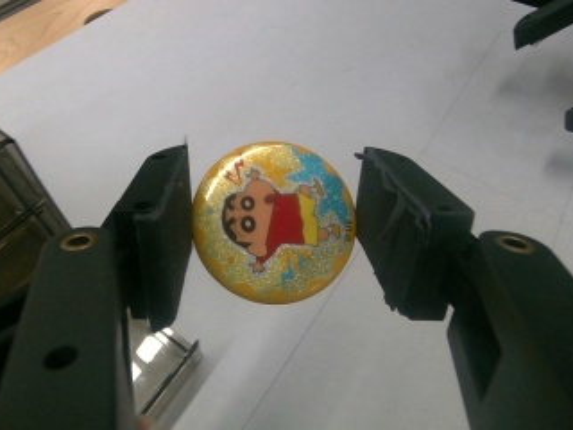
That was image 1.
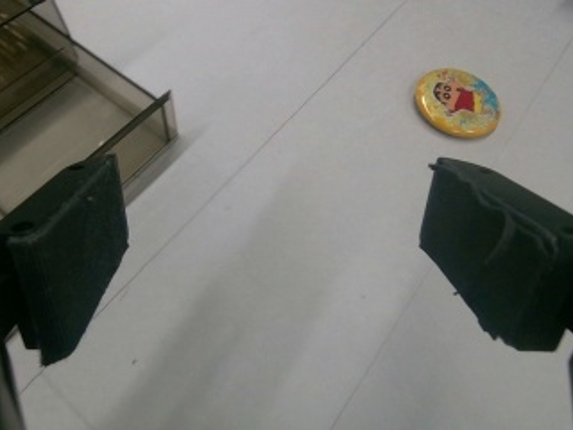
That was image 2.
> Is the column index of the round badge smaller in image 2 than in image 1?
No.
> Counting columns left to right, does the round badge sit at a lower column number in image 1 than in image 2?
Yes.
